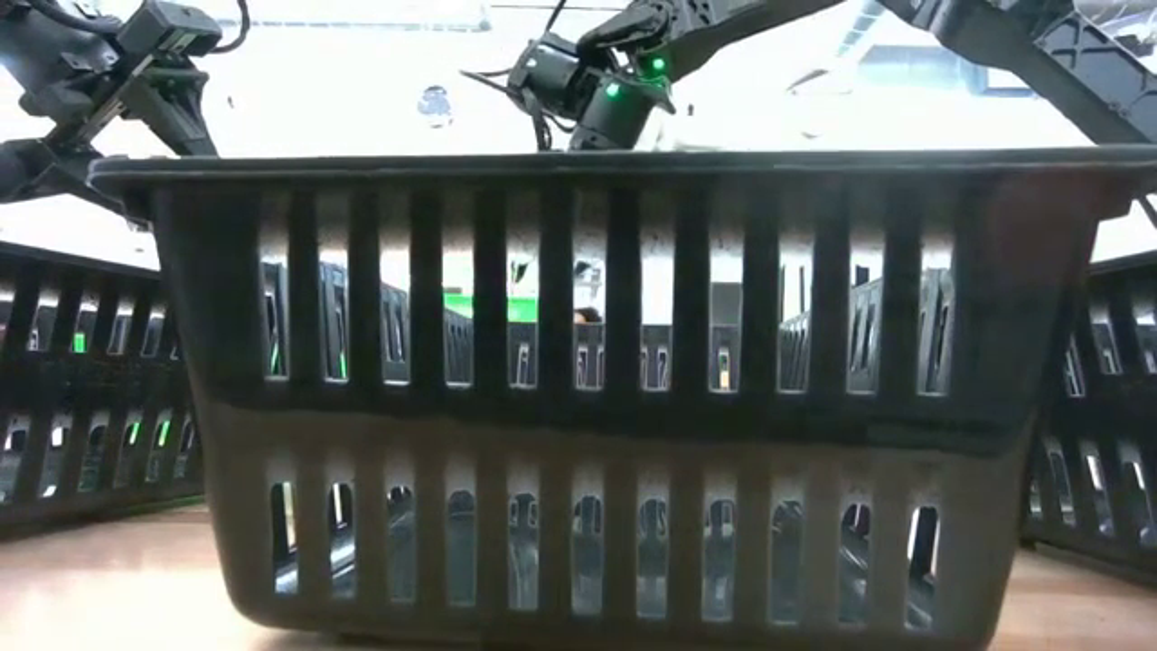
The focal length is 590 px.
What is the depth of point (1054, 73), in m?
0.42
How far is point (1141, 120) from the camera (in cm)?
39.0
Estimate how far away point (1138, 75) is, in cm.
39.3
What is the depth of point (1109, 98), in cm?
39.7
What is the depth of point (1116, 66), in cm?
39.8
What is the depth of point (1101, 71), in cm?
40.0
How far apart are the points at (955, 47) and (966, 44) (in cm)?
1.3
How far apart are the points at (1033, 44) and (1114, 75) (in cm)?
5.4
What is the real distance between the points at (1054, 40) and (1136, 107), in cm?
6.9
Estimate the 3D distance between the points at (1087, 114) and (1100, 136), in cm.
1.9
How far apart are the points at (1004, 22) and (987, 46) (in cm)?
3.1
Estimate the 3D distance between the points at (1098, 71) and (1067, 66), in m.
0.02
